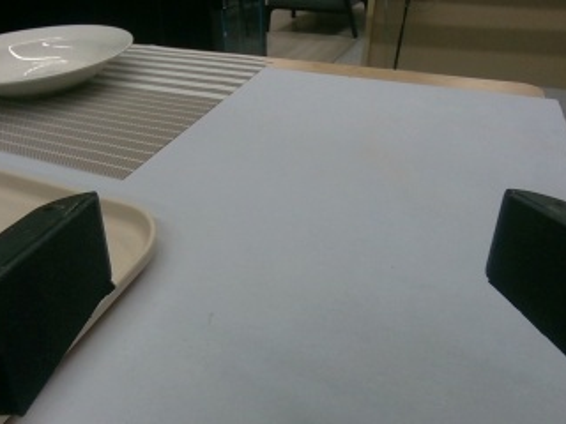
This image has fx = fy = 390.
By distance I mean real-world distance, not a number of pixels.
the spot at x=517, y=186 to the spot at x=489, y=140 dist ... 0.064 meters
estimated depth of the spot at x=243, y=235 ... 0.223 meters
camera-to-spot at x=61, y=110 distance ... 0.367 meters
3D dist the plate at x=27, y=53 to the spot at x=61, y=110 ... 0.169 meters
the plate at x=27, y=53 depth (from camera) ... 0.463 meters
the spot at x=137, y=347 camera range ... 0.167 meters
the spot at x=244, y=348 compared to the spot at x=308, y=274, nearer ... the spot at x=244, y=348
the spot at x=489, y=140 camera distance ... 0.306 meters
